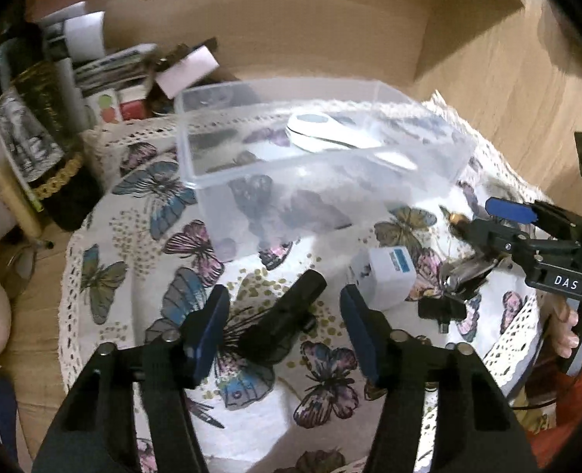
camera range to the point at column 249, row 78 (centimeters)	30
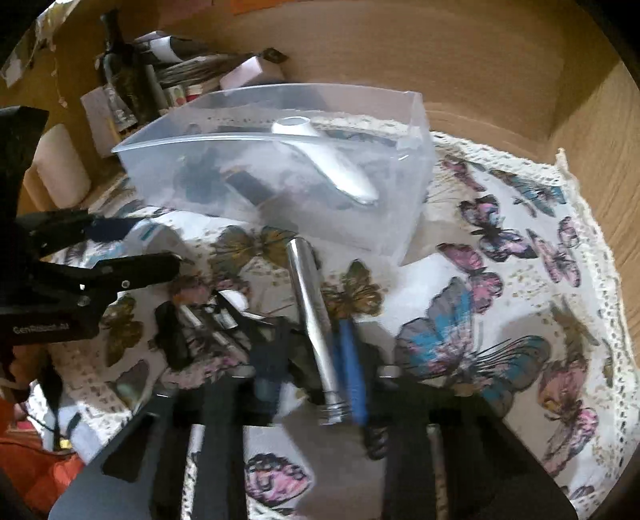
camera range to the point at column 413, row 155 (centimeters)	10
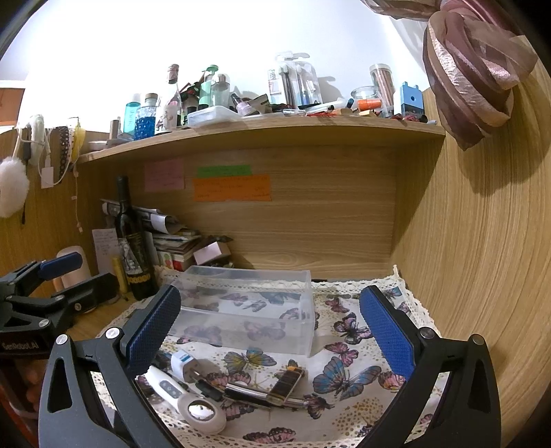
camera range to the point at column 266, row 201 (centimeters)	52
